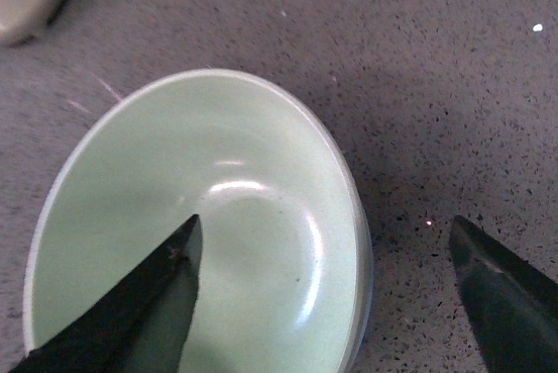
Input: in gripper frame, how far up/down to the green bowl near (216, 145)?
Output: 1.1 inches down.
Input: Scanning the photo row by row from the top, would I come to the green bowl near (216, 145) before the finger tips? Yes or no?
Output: Yes.
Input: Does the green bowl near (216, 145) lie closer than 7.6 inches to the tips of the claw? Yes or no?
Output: Yes.
